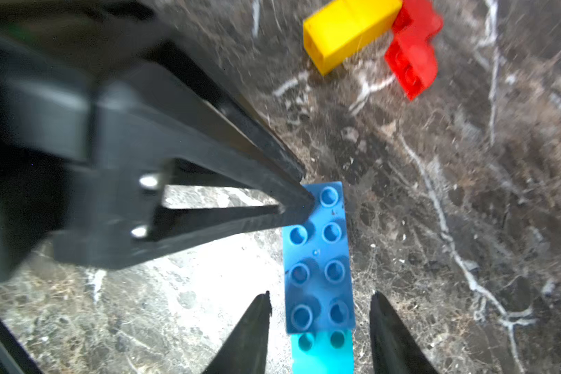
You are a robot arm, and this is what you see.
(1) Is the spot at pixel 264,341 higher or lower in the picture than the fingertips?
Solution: lower
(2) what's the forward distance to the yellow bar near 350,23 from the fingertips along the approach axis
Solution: 0.154 metres
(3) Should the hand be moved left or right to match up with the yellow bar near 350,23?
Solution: right
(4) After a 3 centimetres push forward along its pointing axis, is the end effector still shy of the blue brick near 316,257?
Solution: no
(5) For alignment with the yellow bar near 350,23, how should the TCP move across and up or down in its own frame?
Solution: 0.026 metres to the right, 0.104 metres up
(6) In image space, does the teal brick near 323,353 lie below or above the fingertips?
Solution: below
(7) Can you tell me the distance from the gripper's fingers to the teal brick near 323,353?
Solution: 0.024 metres
